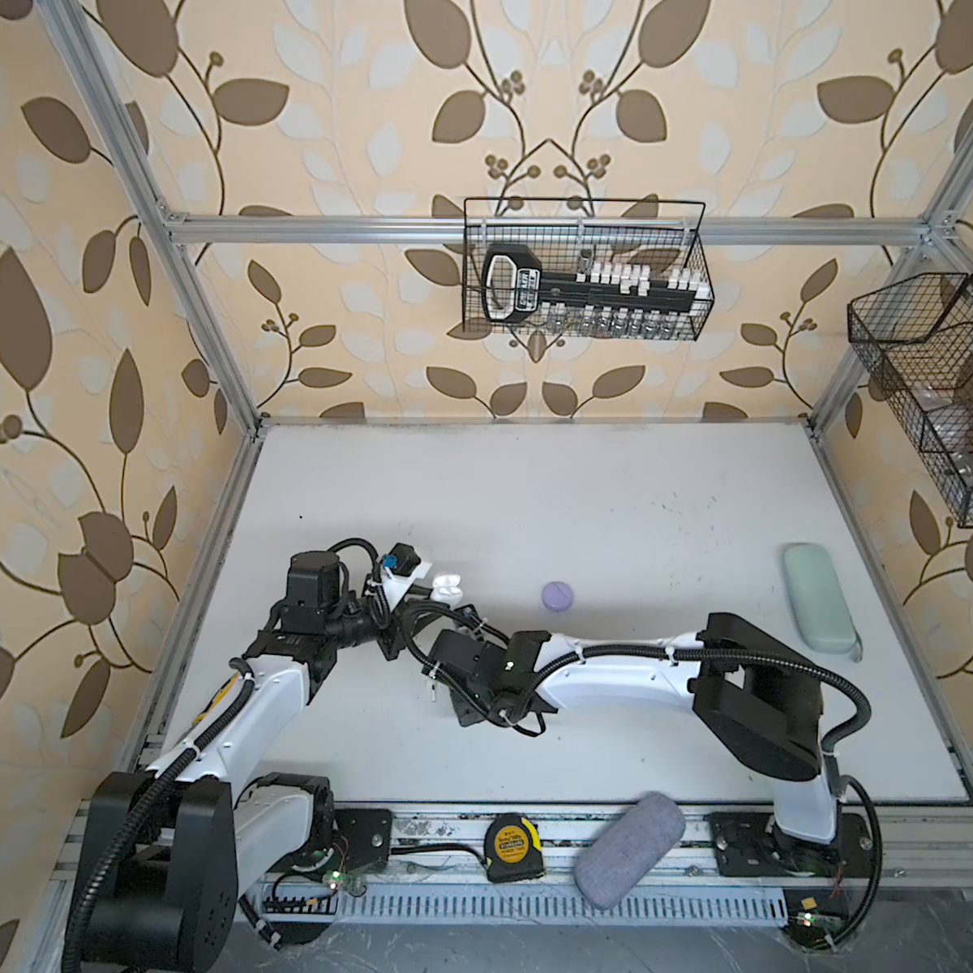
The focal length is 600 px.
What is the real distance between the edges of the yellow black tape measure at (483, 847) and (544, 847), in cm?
7.4
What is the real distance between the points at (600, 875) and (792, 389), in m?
0.948
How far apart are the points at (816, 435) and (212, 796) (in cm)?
124.2
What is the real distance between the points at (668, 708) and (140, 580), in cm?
80.6
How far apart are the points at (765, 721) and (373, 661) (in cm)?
47.2
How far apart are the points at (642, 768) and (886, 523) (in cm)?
64.4
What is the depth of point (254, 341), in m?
1.125
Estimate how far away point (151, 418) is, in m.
0.933
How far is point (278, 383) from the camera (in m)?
1.208
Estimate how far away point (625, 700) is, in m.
0.539
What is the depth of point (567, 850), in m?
0.757
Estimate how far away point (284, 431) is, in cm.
123.0
